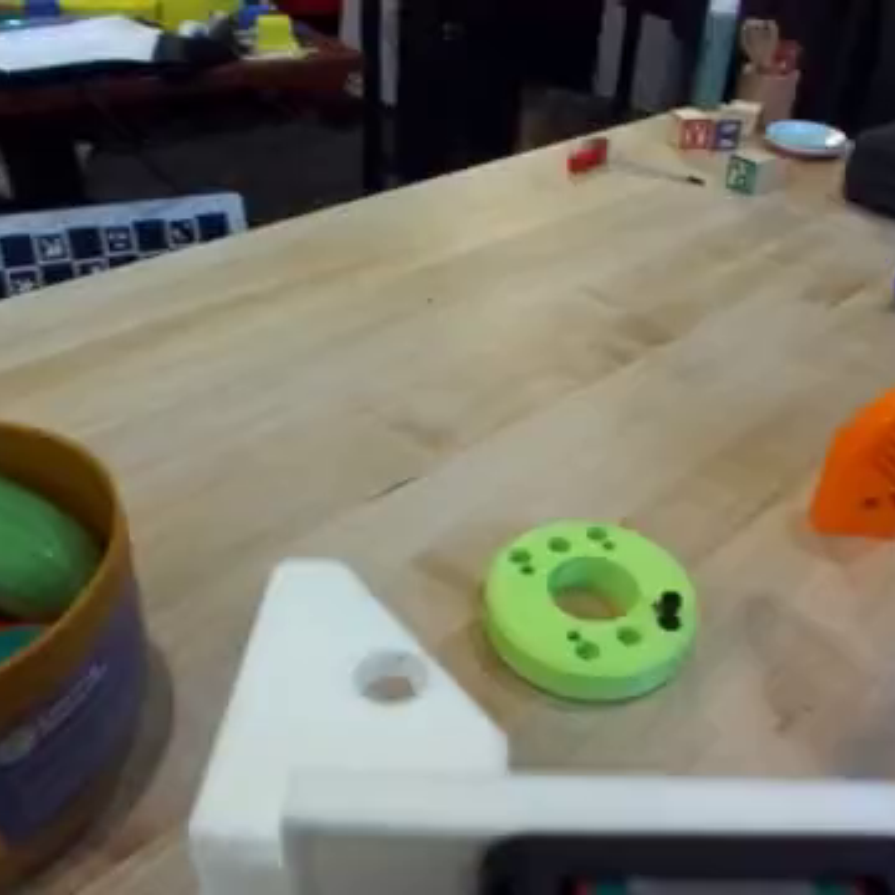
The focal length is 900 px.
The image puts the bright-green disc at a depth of 351 millimetres.
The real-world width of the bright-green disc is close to 86 millimetres.
